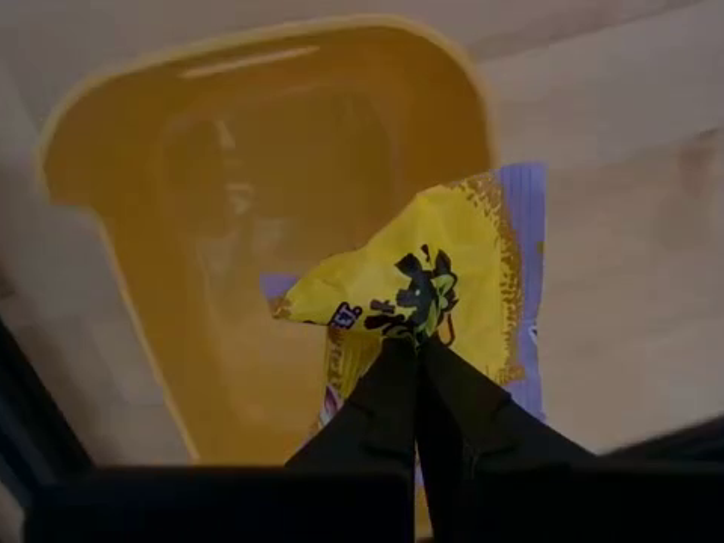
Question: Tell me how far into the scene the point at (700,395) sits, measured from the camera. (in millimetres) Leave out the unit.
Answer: 255

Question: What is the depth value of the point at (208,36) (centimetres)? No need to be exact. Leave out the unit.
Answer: 15

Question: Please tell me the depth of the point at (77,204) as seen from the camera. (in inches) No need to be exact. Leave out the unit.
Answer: 6

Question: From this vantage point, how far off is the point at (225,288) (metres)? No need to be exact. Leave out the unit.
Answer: 0.18

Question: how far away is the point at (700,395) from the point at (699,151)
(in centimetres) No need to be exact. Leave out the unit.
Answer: 13

